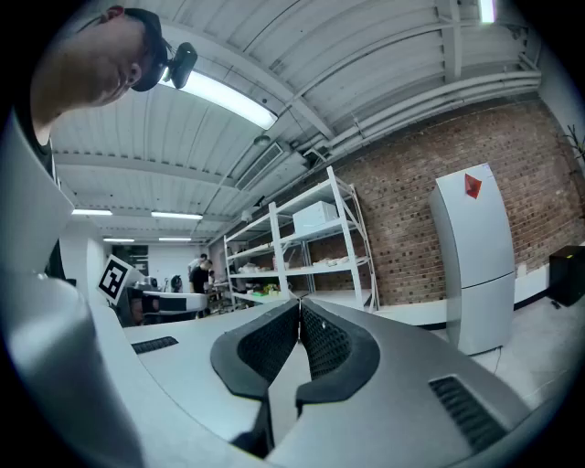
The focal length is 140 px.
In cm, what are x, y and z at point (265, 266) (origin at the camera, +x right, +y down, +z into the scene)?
(-74.3, 79.5, 308.1)

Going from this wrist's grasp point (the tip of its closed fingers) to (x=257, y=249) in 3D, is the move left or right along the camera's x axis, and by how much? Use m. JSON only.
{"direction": "left", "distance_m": 0.637}

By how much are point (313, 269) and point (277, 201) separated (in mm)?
1836

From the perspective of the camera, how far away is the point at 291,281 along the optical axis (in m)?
2.439

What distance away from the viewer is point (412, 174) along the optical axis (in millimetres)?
1295

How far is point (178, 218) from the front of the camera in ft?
11.814

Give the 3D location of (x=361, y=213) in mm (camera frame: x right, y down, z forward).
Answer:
(848, -248, 1731)

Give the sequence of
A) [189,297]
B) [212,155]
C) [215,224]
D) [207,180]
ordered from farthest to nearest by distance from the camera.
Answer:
[215,224]
[207,180]
[212,155]
[189,297]

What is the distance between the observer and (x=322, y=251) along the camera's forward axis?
82.80 inches

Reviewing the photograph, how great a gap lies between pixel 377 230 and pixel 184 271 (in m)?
6.643

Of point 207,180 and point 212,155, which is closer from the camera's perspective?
point 212,155

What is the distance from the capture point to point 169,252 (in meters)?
4.344

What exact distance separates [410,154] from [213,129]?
253.5 centimetres

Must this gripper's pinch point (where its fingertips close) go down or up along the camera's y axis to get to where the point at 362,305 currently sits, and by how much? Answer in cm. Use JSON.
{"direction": "down", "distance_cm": 58.4}

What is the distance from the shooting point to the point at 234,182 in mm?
2537

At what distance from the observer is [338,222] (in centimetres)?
123.5

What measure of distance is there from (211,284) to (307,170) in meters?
4.078

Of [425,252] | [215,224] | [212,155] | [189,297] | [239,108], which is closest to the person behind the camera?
[189,297]

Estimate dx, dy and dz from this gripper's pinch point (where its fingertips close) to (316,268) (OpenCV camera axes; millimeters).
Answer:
(201, 319, 1272)

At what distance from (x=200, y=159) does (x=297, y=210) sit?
1.807m

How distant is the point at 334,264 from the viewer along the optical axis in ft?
4.455

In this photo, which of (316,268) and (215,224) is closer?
(316,268)

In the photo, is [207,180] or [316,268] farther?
[207,180]

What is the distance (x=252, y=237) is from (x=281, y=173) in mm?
1687

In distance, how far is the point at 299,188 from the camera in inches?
95.75

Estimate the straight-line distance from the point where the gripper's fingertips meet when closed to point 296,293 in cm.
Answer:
222.3

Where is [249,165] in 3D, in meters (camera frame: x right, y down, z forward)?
(-0.887, -1.207, 2.297)
